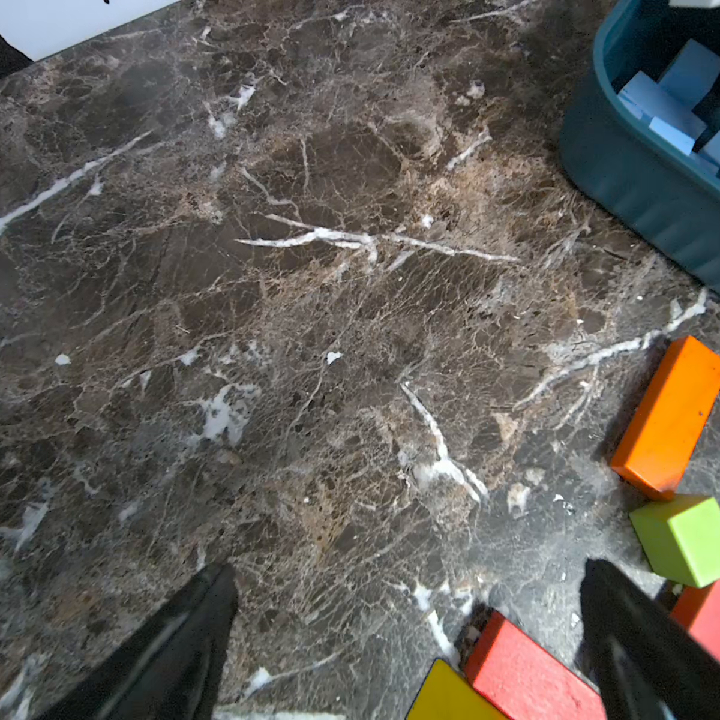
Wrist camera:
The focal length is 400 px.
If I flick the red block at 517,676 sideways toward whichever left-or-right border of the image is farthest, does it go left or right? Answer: left
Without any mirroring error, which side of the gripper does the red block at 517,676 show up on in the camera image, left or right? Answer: right
